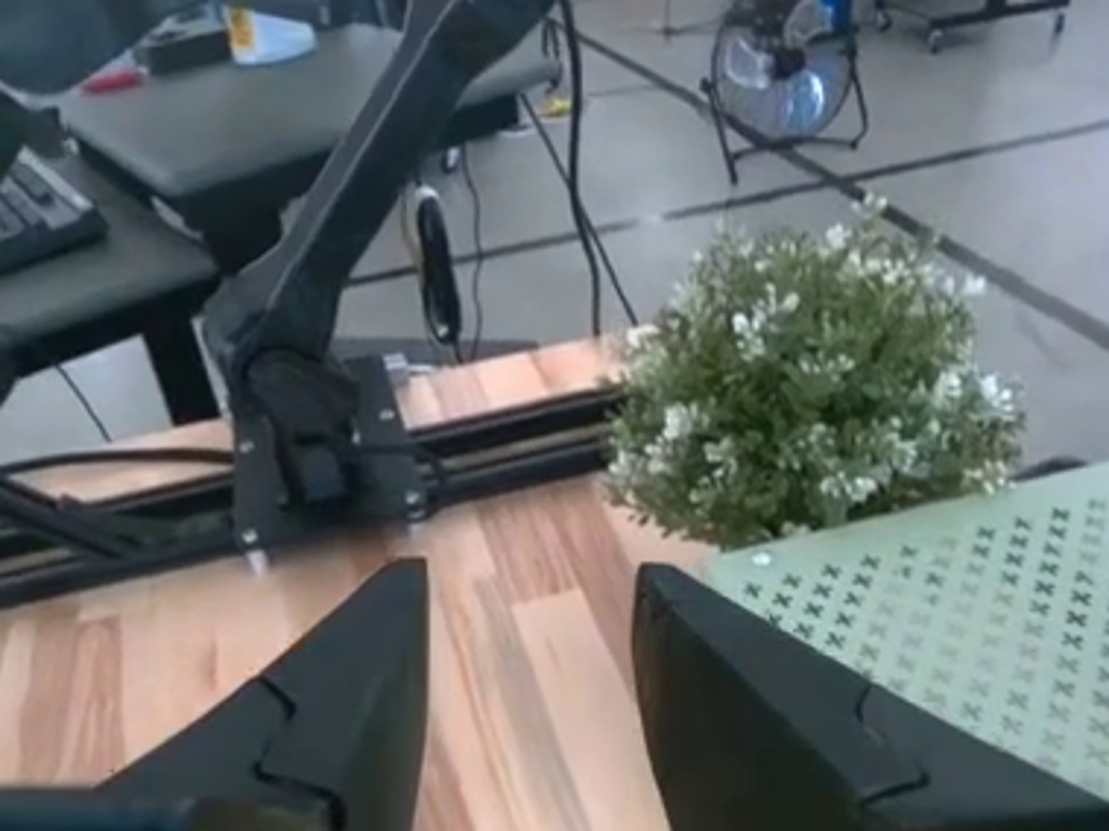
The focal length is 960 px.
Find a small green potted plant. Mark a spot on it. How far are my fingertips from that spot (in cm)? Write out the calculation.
Where the fingertips would meet: at (534, 599), depth ~ 10.9 cm
Small green potted plant: at (814, 416), depth ~ 39.5 cm
Forward = object depth - fingertip depth = 39.5 - 10.9 = 28.6 cm
Right of the fingertips ~ 14.5 cm
Down from the fingertips ~ -2.7 cm
Straight-line distance = sqrt(forward**2 + right**2 + down**2) = sqrt(28.6**2 + 14.5**2 + (-2.7)**2) = 32.2 cm
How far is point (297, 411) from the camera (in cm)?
60.6
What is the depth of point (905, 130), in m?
3.32
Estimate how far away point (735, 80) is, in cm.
324.1
